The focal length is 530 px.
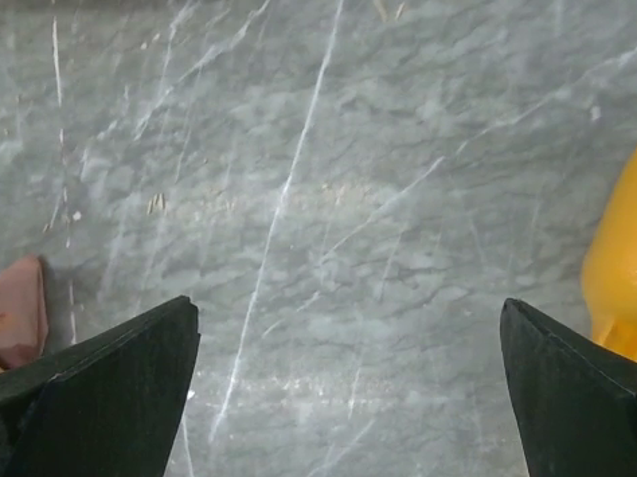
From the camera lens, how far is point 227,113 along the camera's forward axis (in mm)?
335

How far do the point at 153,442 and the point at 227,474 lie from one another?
9.16 inches

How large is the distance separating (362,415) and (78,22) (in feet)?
1.046

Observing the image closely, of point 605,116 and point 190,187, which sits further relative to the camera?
point 190,187

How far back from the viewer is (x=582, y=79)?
26.9 cm

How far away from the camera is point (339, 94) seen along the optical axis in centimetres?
31.2

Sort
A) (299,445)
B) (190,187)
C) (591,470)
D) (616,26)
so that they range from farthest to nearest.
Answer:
1. (190,187)
2. (299,445)
3. (616,26)
4. (591,470)

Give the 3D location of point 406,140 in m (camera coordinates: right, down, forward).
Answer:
(0.050, -0.056, 0.299)

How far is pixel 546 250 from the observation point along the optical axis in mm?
274

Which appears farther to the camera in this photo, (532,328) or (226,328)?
(226,328)

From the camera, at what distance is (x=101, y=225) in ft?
1.193

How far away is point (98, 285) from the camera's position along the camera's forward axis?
0.364m

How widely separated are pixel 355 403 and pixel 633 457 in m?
0.246

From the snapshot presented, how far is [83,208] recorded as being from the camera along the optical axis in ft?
1.208

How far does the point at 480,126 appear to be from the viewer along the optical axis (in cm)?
28.6

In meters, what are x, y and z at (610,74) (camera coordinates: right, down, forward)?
(0.154, -0.087, 0.265)

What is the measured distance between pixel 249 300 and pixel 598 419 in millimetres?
263

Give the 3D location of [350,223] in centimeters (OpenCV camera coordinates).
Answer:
(1.9, -0.9, 30.9)

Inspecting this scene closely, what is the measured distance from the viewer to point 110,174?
1.187 ft

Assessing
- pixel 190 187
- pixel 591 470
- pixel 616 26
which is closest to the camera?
pixel 591 470

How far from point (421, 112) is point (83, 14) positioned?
0.242 metres

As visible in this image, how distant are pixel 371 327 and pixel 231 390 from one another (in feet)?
0.323

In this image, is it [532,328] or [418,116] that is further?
[418,116]
